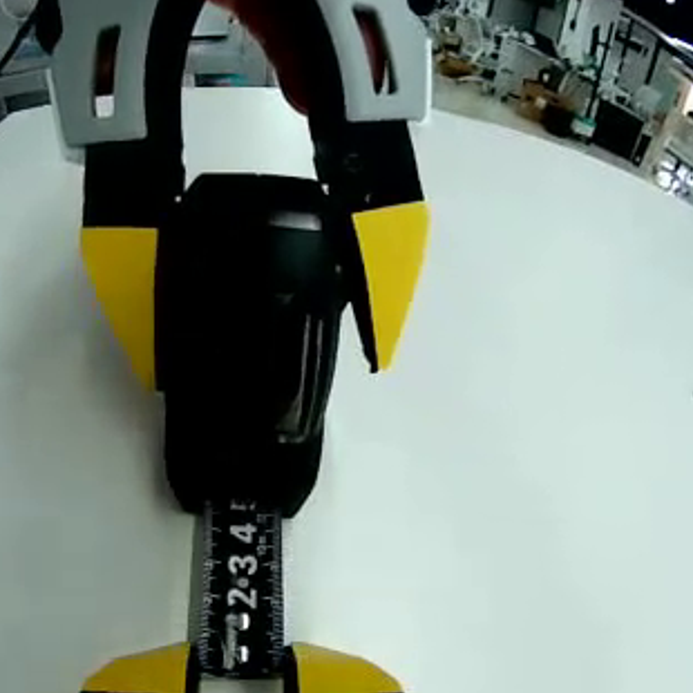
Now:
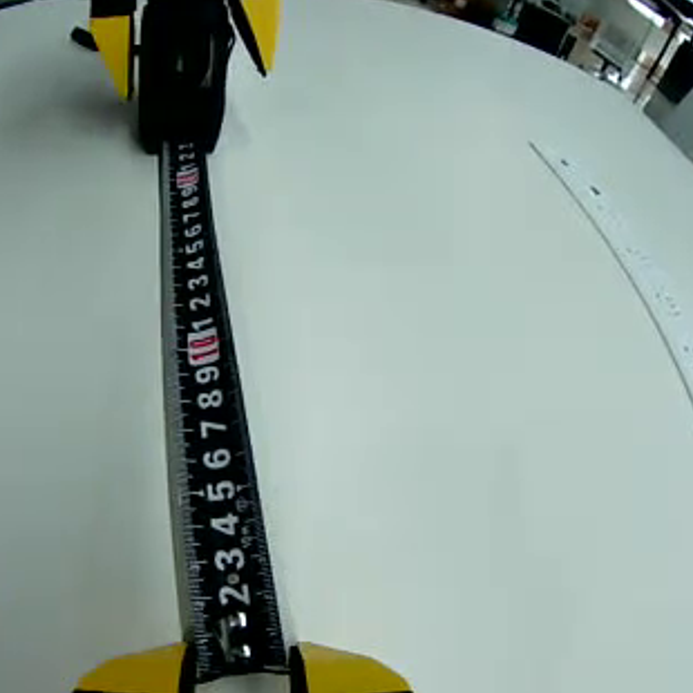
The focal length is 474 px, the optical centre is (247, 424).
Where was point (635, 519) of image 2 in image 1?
out of view
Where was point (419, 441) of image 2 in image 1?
out of view
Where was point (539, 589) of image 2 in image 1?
out of view
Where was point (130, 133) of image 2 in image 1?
[162, 432]
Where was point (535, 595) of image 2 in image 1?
out of view
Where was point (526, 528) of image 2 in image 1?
out of view
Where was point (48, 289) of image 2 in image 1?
out of view
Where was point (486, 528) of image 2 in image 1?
out of view
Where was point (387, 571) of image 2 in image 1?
out of view
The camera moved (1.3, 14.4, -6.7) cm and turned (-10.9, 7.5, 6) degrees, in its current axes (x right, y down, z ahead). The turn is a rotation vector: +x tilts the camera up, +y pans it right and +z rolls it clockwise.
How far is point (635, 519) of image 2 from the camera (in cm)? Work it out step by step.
Match in image 1: out of view, so can't triangulate
Depth by eye ≈ 15.8 cm
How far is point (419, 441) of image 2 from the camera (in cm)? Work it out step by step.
Match in image 1: out of view, so can't triangulate
Depth by eye ≈ 16.4 cm
